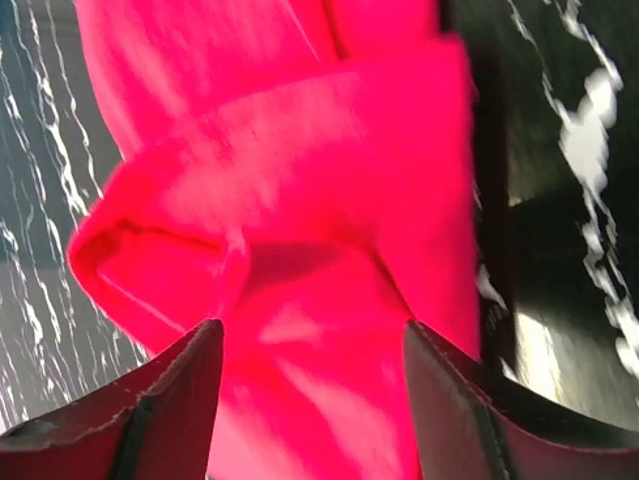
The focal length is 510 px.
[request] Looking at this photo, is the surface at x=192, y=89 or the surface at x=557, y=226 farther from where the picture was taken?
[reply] the surface at x=192, y=89
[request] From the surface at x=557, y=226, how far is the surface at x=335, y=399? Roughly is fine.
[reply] 10 cm
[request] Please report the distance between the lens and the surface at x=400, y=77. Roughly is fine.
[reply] 15 cm
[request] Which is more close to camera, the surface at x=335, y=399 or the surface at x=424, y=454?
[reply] the surface at x=424, y=454
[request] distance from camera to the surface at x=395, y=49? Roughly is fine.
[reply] 15 cm
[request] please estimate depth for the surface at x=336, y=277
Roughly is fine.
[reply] 17 cm
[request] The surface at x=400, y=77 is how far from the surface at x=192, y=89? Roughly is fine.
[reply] 9 cm
